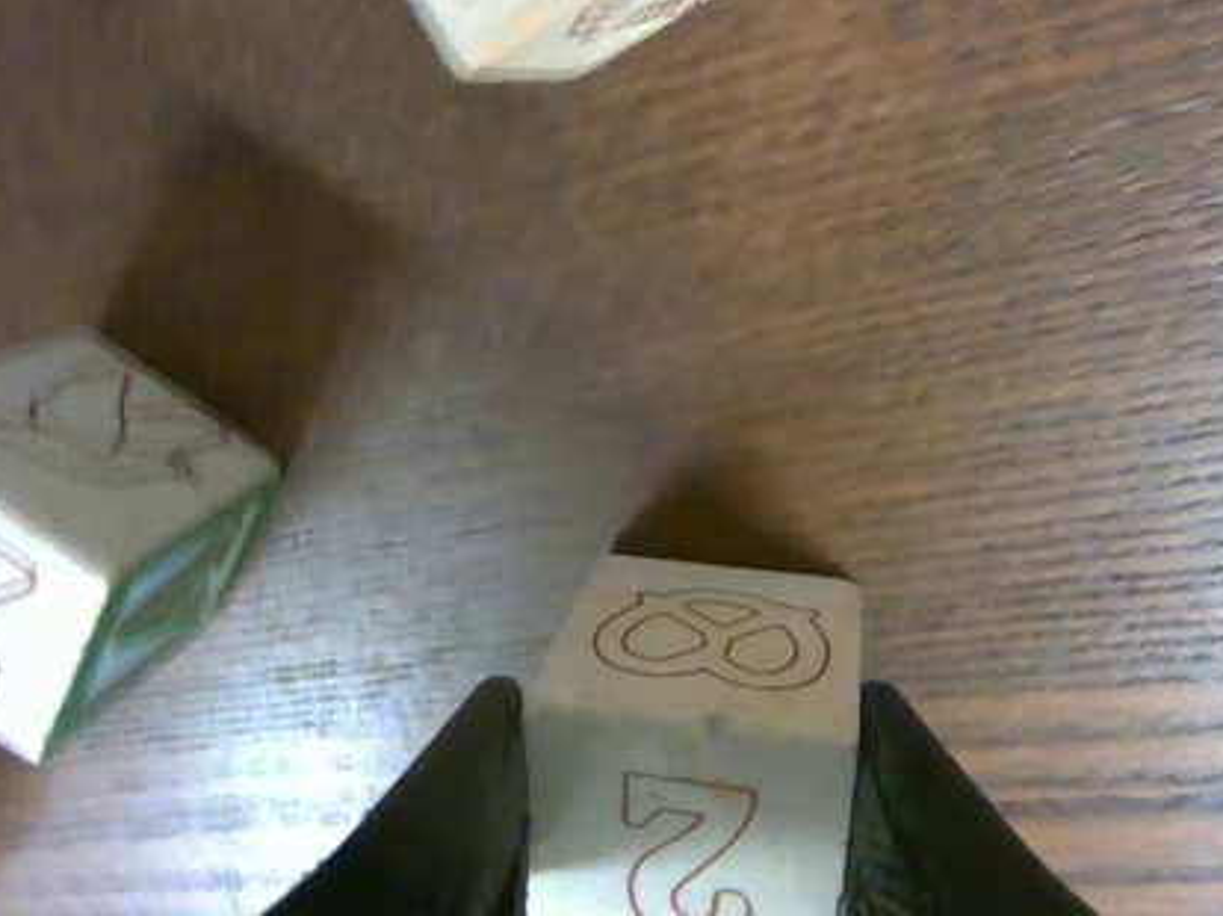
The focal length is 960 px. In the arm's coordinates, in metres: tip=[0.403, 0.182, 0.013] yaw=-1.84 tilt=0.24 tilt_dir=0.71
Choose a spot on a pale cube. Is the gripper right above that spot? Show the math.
Pale cube: pixel (695, 704)
Spot straight below the gripper: (680, 732)
Error right in the image: about 0.002 m
Error up in the image: about 0.010 m
Image right, in the arm's axes = (cos(yaw), sin(yaw)) = (cos(-1.84), sin(-1.84)) = (-0.266, -0.964)
Image up, in the arm's axes = (-sin(yaw), cos(yaw)) = (0.964, -0.266)
Move = error right * image right + error up * image up = 0.002 * (-0.266, -0.964) + 0.010 * (0.964, -0.266) = (0.009, -0.005) m
Goal = tip + move = (0.403, 0.182) + (0.009, -0.005) = (0.412, 0.177) m
Length of the move = sqrt(0.009^2 + (-0.005)^2) = 0.010 m
Lined up (within 0.02 m)? 0.010 < 0.02, so yes
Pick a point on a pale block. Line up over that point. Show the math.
Pale block: pixel (51, 503)
Spot straight below the gripper: (680, 732)
Error right in the image: about -0.064 m
Error up in the image: about 0.021 m
Image right, in the arm's axes = (cos(yaw), sin(yaw)) = (cos(-1.84), sin(-1.84)) = (-0.266, -0.964)
Image up, in the arm's axes = (-sin(yaw), cos(yaw)) = (0.964, -0.266)
Move = error right * image right + error up * image up = -0.064 * (-0.266, -0.964) + 0.021 * (0.964, -0.266) = (0.037, 0.056) m
Goal = tip + move = (0.403, 0.182) + (0.037, 0.056) = (0.440, 0.238) m
Length of the move = sqrt(0.037^2 + 0.056^2) = 0.067 m
Lined up to begin with (within 0.02 m)? 0.067 >= 0.02, so no
